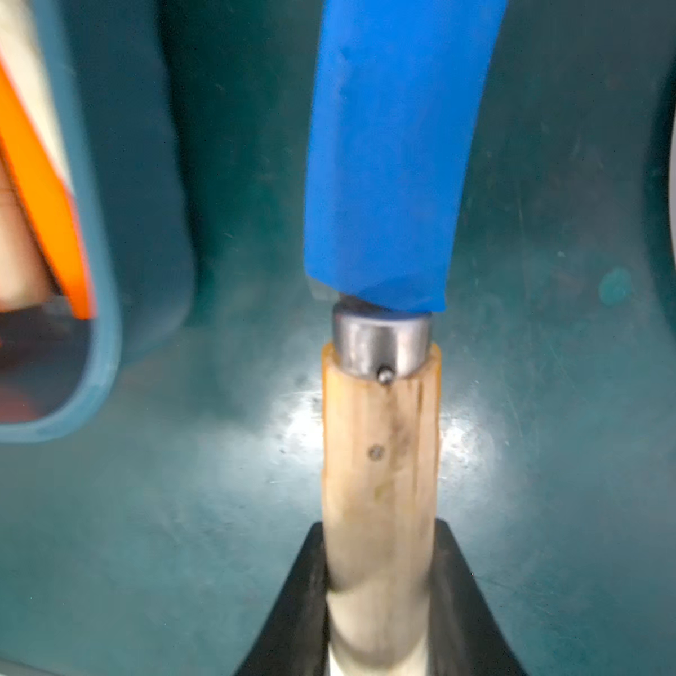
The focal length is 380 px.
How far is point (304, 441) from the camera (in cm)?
20.3
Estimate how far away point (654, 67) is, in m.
0.14
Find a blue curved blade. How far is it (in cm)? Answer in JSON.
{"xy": [403, 52], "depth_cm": 5.6}
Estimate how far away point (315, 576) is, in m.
0.08
